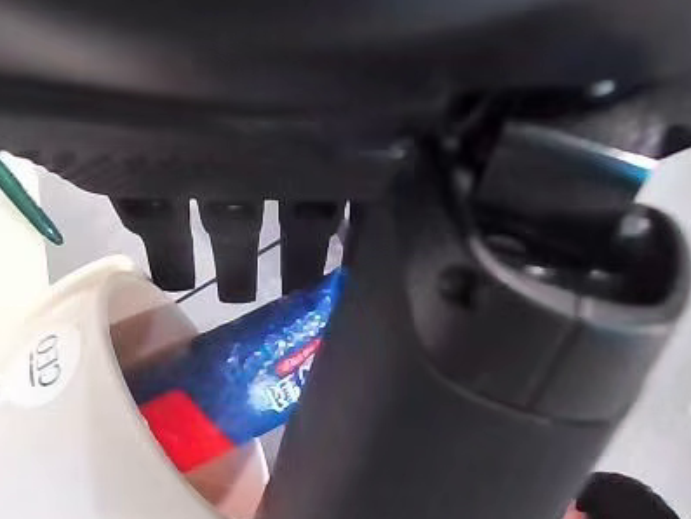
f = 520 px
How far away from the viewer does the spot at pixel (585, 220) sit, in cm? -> About 5.4 cm.
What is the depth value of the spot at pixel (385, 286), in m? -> About 0.057 m.
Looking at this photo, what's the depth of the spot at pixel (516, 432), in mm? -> About 55 mm.
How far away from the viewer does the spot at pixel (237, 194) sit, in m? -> About 0.071 m.
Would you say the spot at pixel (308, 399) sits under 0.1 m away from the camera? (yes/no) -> Yes.
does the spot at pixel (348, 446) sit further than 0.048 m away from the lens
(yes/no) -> Yes.
